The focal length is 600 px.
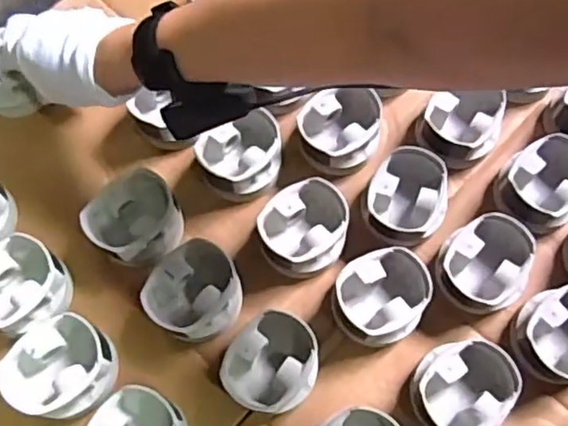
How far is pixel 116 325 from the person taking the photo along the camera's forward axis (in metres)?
0.512

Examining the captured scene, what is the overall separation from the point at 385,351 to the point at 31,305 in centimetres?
29.0

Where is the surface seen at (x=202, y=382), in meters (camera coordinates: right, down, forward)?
(-0.066, 0.138, 0.492)

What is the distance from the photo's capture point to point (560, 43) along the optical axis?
0.829ft

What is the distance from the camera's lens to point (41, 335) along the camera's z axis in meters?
0.476

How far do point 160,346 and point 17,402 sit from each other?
0.369ft

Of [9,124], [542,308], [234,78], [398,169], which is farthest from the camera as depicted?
[9,124]

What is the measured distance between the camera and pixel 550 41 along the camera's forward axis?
254 millimetres

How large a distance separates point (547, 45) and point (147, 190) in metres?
0.374

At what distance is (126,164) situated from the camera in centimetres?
58.0

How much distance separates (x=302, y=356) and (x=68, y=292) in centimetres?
20.8

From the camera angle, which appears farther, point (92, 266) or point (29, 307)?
point (92, 266)

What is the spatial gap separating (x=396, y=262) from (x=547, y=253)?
0.143 m

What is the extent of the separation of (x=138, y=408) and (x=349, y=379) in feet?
0.557

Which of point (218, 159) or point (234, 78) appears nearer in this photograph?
point (234, 78)

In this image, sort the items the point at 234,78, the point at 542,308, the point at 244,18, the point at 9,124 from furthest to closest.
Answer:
the point at 9,124 > the point at 542,308 > the point at 234,78 > the point at 244,18

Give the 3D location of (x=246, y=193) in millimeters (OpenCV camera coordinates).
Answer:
(-34, -18, 542)

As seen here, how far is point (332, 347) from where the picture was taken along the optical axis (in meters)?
0.508

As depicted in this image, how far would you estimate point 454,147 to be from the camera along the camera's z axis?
0.523 meters

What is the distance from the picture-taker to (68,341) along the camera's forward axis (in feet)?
1.610

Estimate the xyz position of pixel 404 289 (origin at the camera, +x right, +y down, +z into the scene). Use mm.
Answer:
(101, 64, 501)

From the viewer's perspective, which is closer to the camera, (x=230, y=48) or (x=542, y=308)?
(x=230, y=48)

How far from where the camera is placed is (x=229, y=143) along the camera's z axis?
1.798 feet
